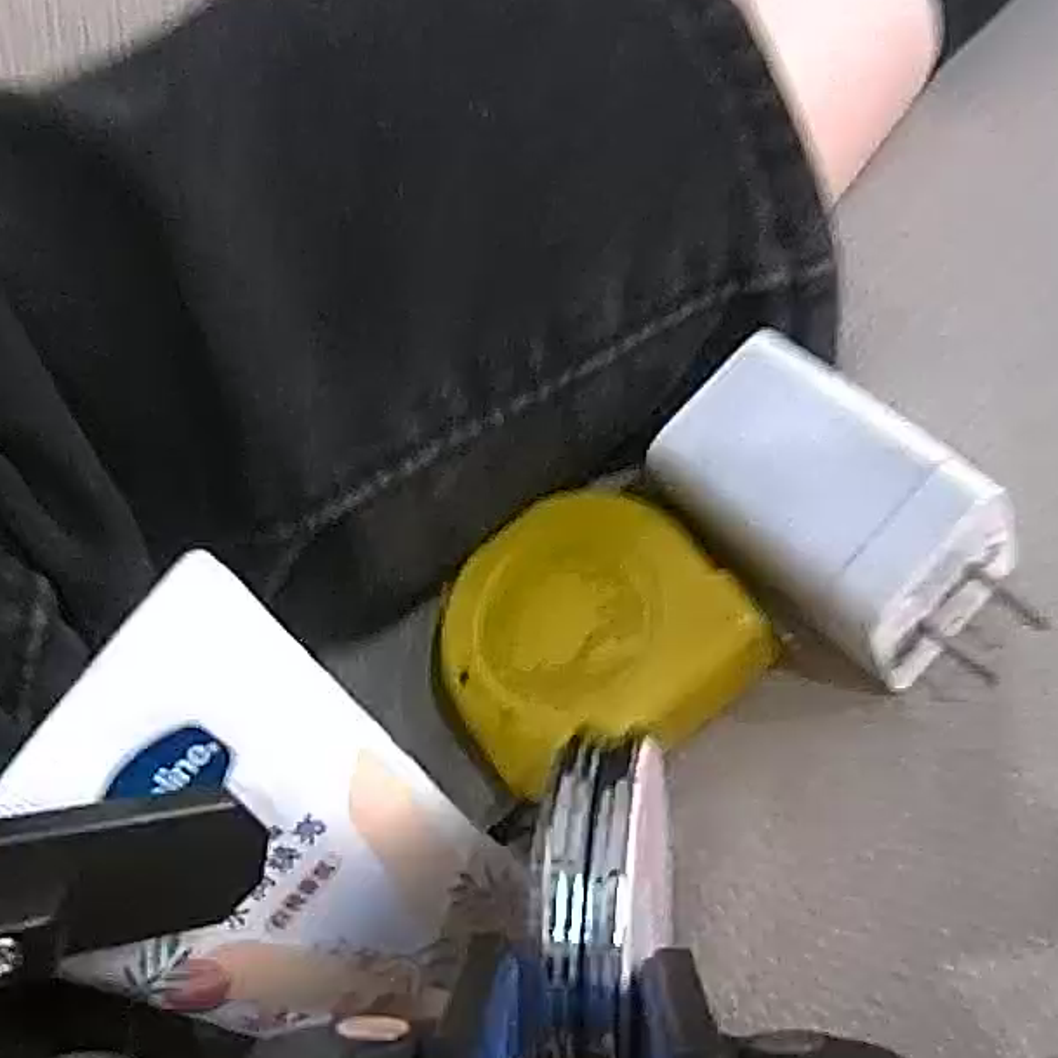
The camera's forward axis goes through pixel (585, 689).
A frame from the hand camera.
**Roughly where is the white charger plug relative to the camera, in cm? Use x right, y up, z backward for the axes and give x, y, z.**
(5.1, 3.5, -23.9)

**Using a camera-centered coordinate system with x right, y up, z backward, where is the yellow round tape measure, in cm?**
(0.3, 1.3, -25.3)

